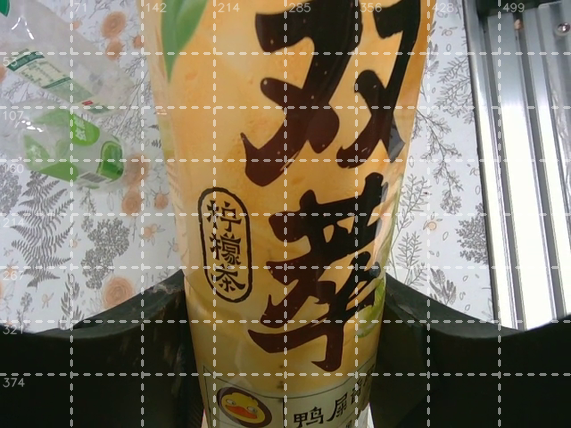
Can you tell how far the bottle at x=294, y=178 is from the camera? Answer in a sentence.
It's 0.060 metres away.
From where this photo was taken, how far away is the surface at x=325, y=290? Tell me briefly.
0.072 metres or so.
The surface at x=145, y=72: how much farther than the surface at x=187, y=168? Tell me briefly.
Close to 0.374 metres.
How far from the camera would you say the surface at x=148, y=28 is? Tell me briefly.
0.061 metres from the camera.
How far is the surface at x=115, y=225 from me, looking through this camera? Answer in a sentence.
I'd estimate 0.410 metres.
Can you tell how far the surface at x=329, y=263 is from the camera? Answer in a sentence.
I'd estimate 0.069 metres.
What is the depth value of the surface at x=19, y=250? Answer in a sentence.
It's 0.442 metres away.
